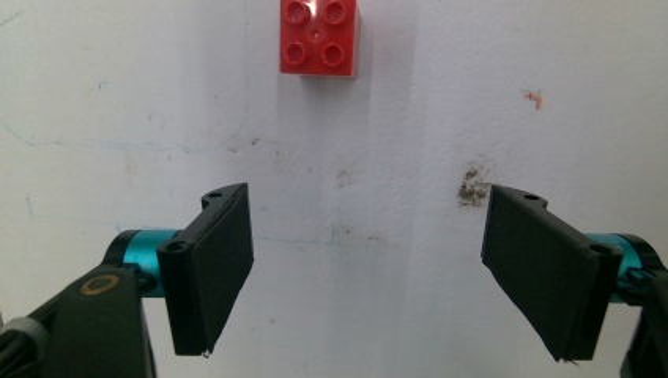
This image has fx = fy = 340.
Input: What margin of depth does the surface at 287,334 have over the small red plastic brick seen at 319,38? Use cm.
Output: 8.8 cm
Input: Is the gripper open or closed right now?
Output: The gripper is open, with a wide gap between its two jaws.
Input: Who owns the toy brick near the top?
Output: Can't tell from the photo.
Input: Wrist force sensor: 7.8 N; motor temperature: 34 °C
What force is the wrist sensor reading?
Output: The wrist force sensor reads 7.8 N.
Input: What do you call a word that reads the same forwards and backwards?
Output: A word that reads the same in both directions is called a palindrome.
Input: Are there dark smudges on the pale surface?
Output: Yes
